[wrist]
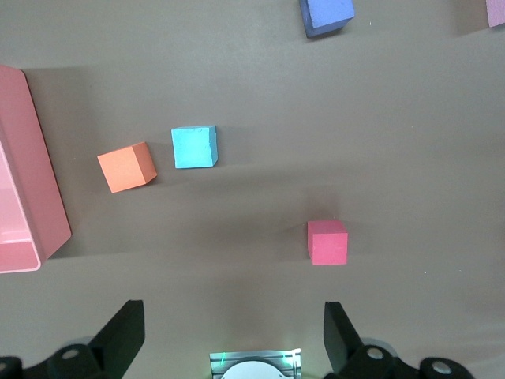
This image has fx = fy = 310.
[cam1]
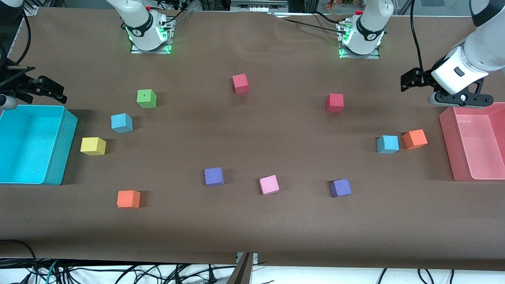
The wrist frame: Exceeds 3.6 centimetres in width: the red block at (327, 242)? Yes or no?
yes

